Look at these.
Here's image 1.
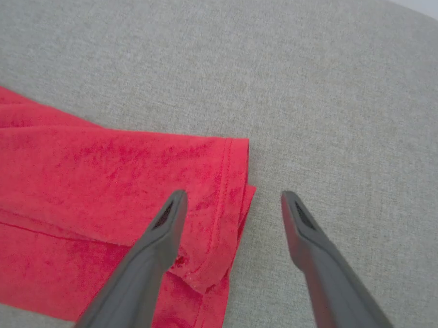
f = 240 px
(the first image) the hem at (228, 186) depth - 6.5 inches
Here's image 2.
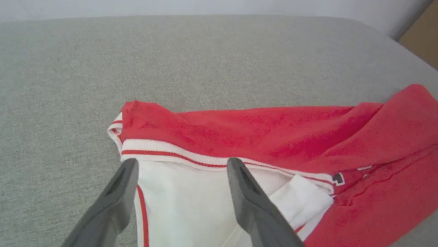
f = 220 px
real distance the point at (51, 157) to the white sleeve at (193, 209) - 4.8 inches
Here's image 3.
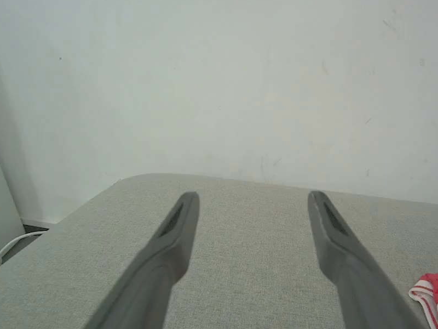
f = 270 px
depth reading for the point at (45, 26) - 26.4 inches
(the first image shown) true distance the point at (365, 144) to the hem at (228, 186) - 5.2 inches
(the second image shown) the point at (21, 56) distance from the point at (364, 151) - 15.9 inches
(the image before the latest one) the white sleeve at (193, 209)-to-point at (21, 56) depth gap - 2.8 inches
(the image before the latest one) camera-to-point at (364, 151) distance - 9.6 inches
